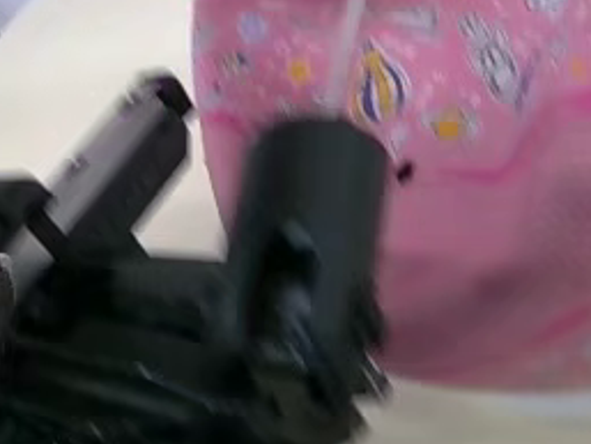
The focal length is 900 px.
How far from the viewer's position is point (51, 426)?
6.08 inches

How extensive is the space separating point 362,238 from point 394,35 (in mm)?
140

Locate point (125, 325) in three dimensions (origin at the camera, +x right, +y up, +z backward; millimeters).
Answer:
(-29, -17, -152)

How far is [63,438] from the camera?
0.155 metres

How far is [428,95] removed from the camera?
0.234 meters

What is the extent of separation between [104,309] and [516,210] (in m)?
0.084

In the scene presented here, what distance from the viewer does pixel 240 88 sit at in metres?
0.259

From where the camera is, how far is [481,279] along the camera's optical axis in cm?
18.9

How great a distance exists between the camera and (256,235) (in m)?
0.108

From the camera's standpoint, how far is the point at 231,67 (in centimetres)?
25.9

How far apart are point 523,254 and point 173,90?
80 mm

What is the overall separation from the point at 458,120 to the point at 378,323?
12.8 centimetres

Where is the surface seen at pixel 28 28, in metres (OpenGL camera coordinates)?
(-0.231, 0.167, -0.768)

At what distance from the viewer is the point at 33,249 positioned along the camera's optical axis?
0.551ft

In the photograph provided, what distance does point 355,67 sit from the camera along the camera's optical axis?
24.5 cm

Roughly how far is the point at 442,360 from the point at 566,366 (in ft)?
0.086

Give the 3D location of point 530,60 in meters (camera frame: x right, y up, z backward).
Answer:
(0.053, 0.037, -0.211)

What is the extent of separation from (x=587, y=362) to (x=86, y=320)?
10.8 cm
